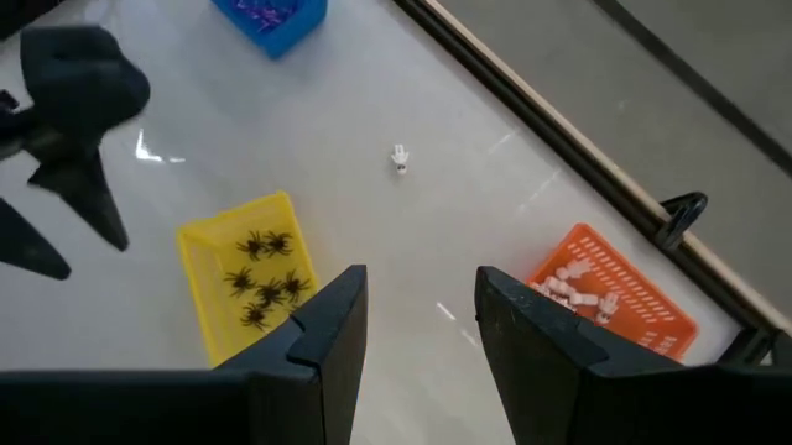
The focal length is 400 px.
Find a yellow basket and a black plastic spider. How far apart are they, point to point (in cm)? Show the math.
Yellow basket: pixel (213, 257), depth ≈ 42.5 cm
Black plastic spider: pixel (240, 279), depth ≈ 42.8 cm
Gap across the image ≈ 3.7 cm
Depth gap = 42.8 - 42.5 = 0.3 cm
Distance = √(gap across the image² + depth gap²) = √(3.7² + 0.3²) = 3.7 cm
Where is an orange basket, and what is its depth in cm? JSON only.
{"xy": [650, 322], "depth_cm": 42.5}
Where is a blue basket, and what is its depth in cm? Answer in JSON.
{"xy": [279, 38], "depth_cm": 45.6}
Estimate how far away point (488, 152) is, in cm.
47.2
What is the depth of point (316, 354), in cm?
6.2
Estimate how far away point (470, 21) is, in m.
1.471
